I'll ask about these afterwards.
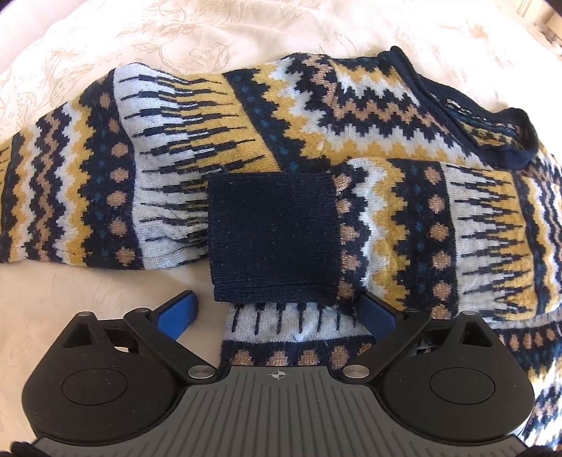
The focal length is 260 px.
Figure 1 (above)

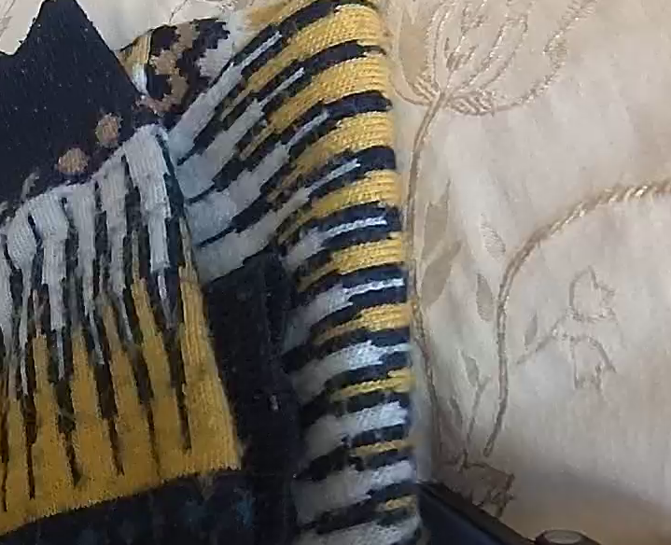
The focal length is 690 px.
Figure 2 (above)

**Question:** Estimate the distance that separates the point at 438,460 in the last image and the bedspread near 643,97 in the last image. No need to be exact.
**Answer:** Around 7 centimeters, point to point.

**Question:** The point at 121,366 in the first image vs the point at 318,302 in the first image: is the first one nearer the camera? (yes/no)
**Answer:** yes

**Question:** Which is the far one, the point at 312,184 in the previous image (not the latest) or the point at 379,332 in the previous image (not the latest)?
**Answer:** My answer is the point at 312,184 in the previous image (not the latest).

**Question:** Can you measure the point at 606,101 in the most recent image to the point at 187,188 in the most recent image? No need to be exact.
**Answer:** Around 10 centimeters, point to point.

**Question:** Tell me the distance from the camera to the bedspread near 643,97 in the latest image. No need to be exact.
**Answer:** I'd estimate 11 centimeters.

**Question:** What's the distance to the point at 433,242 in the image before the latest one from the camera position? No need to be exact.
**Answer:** About 13 centimeters.

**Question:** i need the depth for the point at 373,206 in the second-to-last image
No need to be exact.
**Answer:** That's 13 centimeters.

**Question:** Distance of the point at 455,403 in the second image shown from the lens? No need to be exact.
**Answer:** Close to 11 centimeters.

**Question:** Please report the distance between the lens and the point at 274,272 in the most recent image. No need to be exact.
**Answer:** The camera is 14 centimeters from the point at 274,272 in the most recent image.

